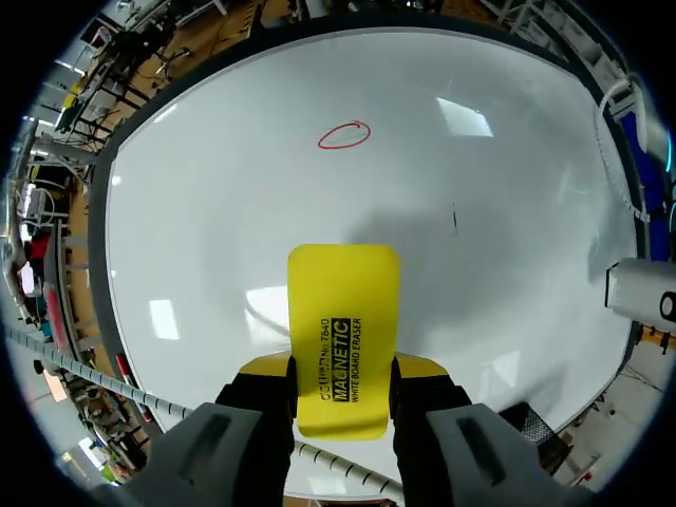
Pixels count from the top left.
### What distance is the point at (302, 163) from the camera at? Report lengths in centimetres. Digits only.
16.1

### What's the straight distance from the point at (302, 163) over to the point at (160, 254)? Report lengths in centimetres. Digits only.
17.9

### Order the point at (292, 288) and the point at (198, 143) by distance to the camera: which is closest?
point at (292, 288)

